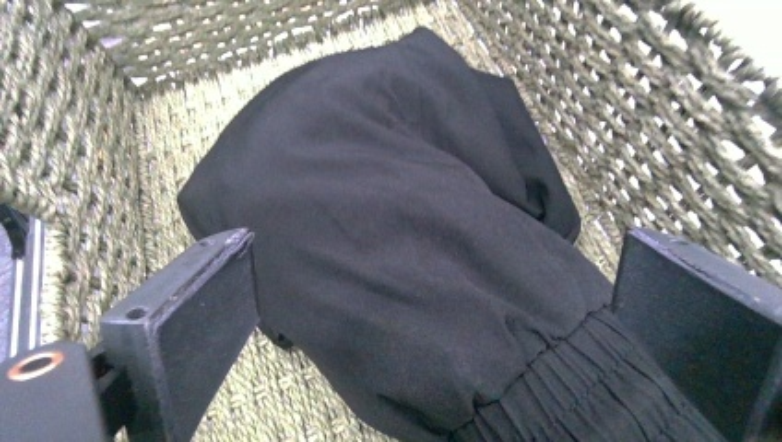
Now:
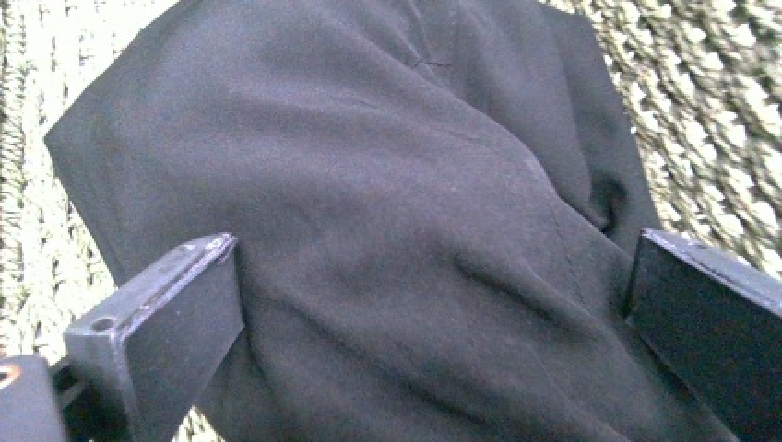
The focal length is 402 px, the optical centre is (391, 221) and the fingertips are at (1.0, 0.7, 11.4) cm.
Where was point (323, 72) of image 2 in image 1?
[338, 137]
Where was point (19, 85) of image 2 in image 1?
[146, 170]
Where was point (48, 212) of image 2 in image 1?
[172, 247]
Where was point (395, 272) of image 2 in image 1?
[396, 243]
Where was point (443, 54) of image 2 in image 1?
[414, 116]
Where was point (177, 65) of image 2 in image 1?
[256, 140]
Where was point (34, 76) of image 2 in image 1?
[154, 163]
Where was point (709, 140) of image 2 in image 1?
[597, 142]
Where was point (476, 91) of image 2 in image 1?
[435, 132]
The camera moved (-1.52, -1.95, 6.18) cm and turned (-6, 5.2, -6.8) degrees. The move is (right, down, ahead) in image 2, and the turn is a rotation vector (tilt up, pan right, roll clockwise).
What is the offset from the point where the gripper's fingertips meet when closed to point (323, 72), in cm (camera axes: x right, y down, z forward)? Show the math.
Same point in image 1: (338, 137)
Lens distortion: small, but the shift is too small to rely on once the turn is undone
Depth ≈ 10.2 cm
Right of the camera = (x - centre x) · depth / focal length = (323 - 391) · 10.2 / 402 = -1.7 cm
Down from the camera = (y - centre y) · depth / focal length = (72 - 221) · 10.2 / 402 = -3.8 cm
From the fingertips = (right, down, depth) - fingertips = (-1.7, -3.8, 10.2) - (1.0, 0.7, 11.4) = (-2.7, -4.5, -1.2) cm
Between the fingers? no
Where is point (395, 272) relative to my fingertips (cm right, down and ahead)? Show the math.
Same point in image 1: (396, 243)
Lens distortion: small
Without the rotation = (396, 243) rotated by (6, -5.2, 6.8) degrees = (359, 199)
Parallax in y = 199 - 272 = -73 px
Pixels from centre = 199 - 221 = -22 px
Depth = (focal length · move down - pixels from centre · move ahead) / parallax = (402 · (-1.95) - (-22) · 6.18) / (-73) = (-783.9 - (-135.96)) / (-73) = -647.94 / (-73) = 8.9 cm
Right of the camera = (x - centre x) · depth / focal length = (395 - 391) · 8.9 / 402 = 0.1 cm
Down from the camera = (y - centre y) · depth / focal length = (272 - 221) · 8.9 / 402 = 1.1 cm
From the fingertips = (right, down, depth) - fingertips = (0.1, 1.1, 8.9) - (1.0, 0.7, 11.4) = (-0.9, 0.4, -2.5) cm
Between the fingers? yes
